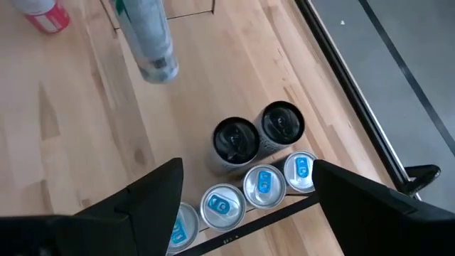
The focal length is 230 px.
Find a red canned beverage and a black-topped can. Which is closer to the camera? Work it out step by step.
Red canned beverage: pixel (45, 13), depth ≈ 41.6 cm
Black-topped can: pixel (280, 121), depth ≈ 27.6 cm
Depths: 27.6 < 41.6
Answer: black-topped can
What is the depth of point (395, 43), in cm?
178.5
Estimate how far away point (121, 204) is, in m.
0.063
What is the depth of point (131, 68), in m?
0.426
